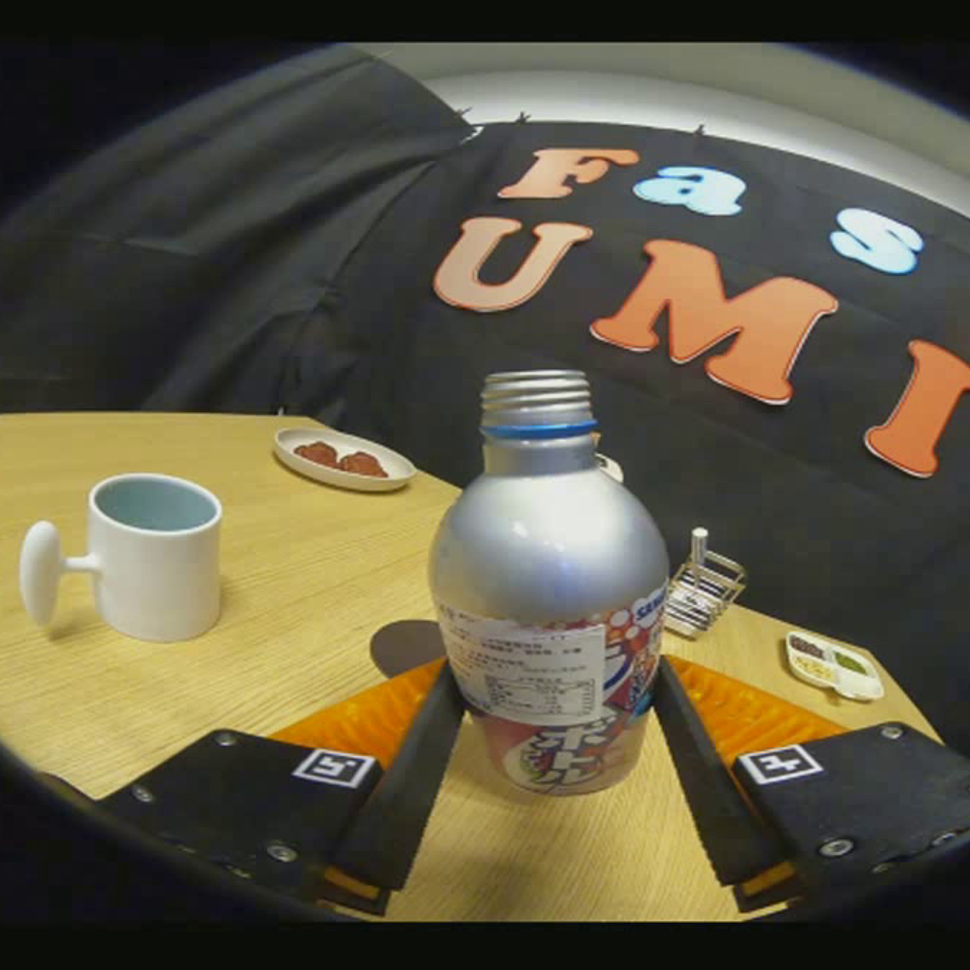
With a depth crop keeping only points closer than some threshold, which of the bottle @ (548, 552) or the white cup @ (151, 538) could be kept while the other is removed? the bottle
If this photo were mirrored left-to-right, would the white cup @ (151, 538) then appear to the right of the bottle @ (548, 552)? yes
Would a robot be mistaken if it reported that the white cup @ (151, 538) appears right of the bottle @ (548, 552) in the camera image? yes
